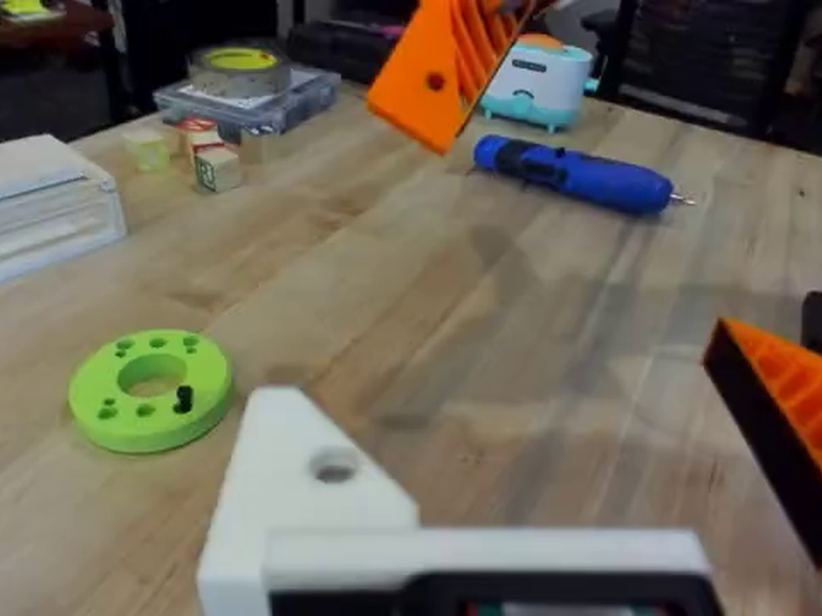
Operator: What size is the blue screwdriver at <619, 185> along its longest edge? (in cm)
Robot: About 23.9 cm
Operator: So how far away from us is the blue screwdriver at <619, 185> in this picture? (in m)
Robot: About 0.615 m
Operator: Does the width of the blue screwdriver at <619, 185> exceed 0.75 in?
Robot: Yes
